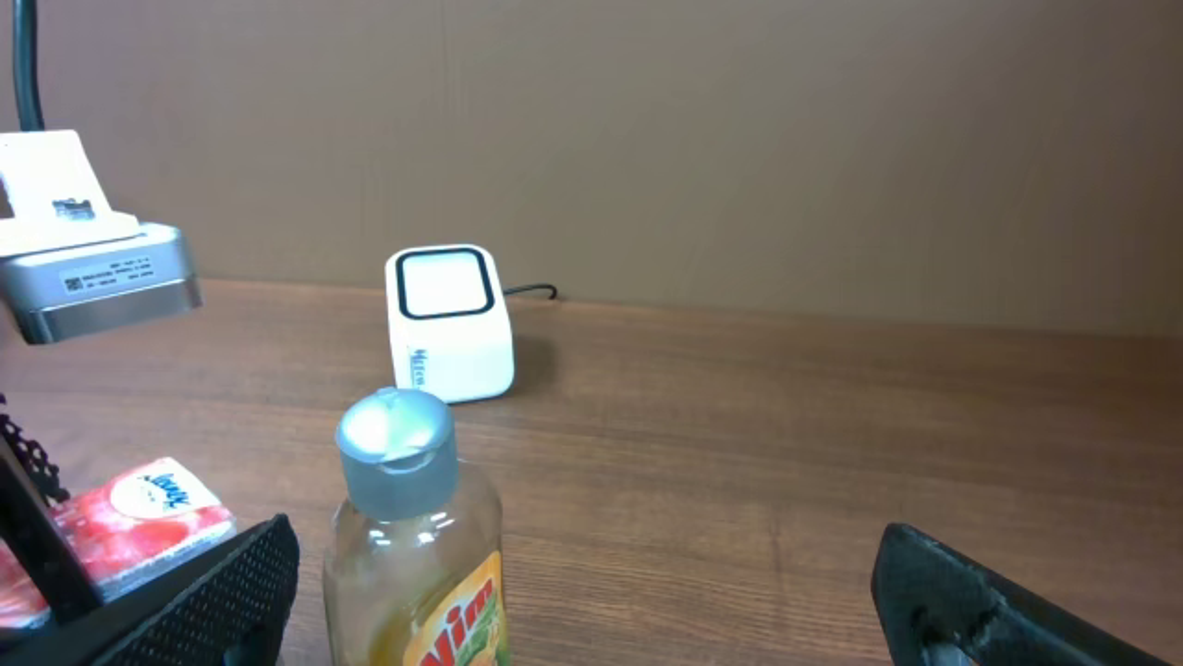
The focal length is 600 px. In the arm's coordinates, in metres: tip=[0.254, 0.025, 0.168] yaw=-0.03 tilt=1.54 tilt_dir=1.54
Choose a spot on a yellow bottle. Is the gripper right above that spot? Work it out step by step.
Yellow bottle: pixel (413, 557)
Where the gripper would land: below the image
Error right in the image: about -0.045 m
Error up in the image: about 0.049 m
Image right, in the arm's axes = (cos(yaw), sin(yaw)) = (cos(-0.03), sin(-0.03)) = (1.000, -0.030)
Image up, in the arm's axes = (-sin(yaw), cos(yaw)) = (0.030, 1.000)
Move = error right * image right + error up * image up = -0.045 * (1.000, -0.030) + 0.049 * (0.030, 1.000) = (-0.044, 0.050) m
Goal = tip + move = (0.254, 0.025) + (-0.044, 0.050) = (0.210, 0.075) m
Distance to move = sqrt((-0.044)^2 + 0.050^2) = 0.067 m
Lined up (within 0.02 m)? 0.067 >= 0.02, so no
